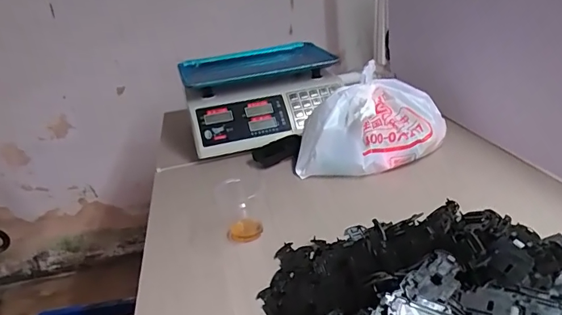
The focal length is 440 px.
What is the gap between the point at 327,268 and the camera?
46.5 cm

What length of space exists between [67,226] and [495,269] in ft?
5.867

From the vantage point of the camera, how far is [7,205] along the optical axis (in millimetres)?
1746

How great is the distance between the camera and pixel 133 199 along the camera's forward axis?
5.925 ft

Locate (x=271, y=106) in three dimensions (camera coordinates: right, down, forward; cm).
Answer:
(-2.0, -10.3, 89.3)

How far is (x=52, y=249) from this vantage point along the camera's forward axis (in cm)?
183.9

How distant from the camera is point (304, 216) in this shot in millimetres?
770

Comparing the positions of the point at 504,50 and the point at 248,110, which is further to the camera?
the point at 504,50

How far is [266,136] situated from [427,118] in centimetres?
30.5

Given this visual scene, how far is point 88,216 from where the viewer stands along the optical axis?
180.8 cm

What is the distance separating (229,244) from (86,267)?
4.838ft

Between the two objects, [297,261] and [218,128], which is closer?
[297,261]

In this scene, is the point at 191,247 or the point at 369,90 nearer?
the point at 191,247

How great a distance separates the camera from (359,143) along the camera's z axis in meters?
0.719

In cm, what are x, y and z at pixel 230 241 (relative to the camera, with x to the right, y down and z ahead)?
(-7.2, 12.0, 63.7)

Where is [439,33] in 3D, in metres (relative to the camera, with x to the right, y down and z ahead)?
(0.418, -0.328, 1.172)

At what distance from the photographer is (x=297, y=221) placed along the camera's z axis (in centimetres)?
77.1

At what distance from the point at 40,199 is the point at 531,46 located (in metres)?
1.788

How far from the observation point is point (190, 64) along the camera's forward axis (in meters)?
1.131

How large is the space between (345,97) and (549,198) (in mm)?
518

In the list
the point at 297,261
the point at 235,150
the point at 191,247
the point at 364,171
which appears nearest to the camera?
the point at 297,261

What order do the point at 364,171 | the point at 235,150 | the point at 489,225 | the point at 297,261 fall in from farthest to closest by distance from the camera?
the point at 235,150 → the point at 364,171 → the point at 297,261 → the point at 489,225

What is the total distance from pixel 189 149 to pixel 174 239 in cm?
42.2
